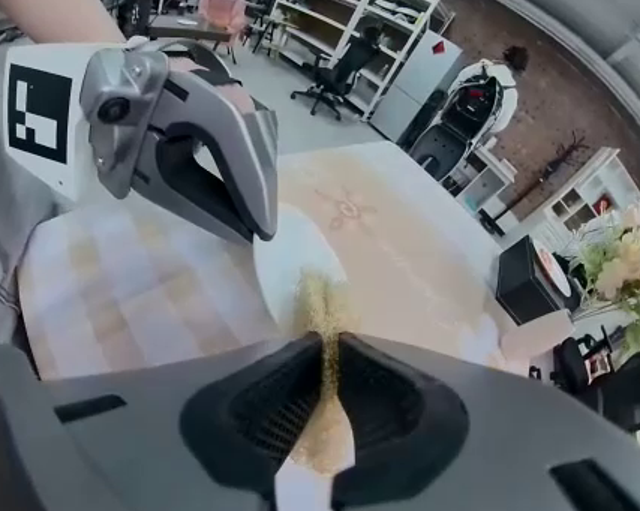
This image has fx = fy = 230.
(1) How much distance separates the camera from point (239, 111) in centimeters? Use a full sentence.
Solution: Looking through the camera, point (239, 111) is about 10.1 cm away.
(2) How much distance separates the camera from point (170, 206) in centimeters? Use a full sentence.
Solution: Looking through the camera, point (170, 206) is about 13.7 cm away.
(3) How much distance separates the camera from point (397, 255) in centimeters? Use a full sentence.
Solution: Looking through the camera, point (397, 255) is about 33.2 cm away.
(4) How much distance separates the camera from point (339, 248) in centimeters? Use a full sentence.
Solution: Looking through the camera, point (339, 248) is about 29.4 cm away.
